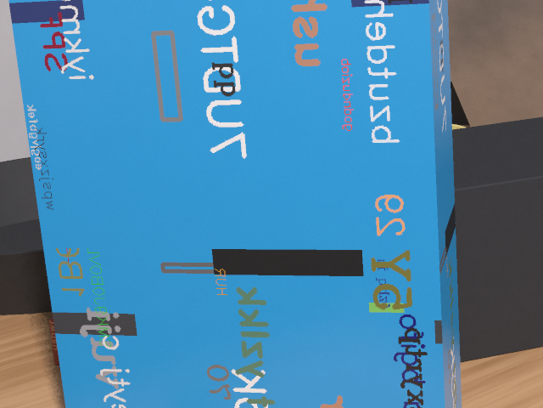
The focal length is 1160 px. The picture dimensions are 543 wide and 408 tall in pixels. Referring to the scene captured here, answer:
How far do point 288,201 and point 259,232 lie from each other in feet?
0.057

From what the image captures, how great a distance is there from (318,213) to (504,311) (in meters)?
0.175

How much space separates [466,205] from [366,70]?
156 mm

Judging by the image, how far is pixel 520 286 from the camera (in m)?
0.565

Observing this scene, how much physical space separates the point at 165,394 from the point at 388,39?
0.560 ft

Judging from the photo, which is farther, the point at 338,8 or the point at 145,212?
the point at 145,212

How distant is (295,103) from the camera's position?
0.419 meters

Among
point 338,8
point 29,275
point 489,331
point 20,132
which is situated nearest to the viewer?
point 338,8

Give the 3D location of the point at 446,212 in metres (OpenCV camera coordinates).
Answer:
(0.068, 0.003, 0.448)

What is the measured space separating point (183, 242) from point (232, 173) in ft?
0.115

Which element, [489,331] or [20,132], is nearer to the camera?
[489,331]

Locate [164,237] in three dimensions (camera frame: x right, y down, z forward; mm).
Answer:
(-41, 13, 448)

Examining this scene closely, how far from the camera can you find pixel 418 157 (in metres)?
0.414

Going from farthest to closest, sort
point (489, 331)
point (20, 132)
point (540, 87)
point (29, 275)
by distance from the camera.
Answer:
point (20, 132), point (540, 87), point (29, 275), point (489, 331)

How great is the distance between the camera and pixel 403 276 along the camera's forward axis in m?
0.428

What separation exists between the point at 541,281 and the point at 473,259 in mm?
39

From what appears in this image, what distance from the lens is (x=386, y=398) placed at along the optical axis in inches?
17.50

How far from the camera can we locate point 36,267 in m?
0.652

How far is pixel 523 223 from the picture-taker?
0.557 meters

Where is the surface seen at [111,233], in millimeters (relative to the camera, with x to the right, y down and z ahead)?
(-62, 11, 453)

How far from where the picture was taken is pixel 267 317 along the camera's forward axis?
44.7cm

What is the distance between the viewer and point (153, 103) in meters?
0.432
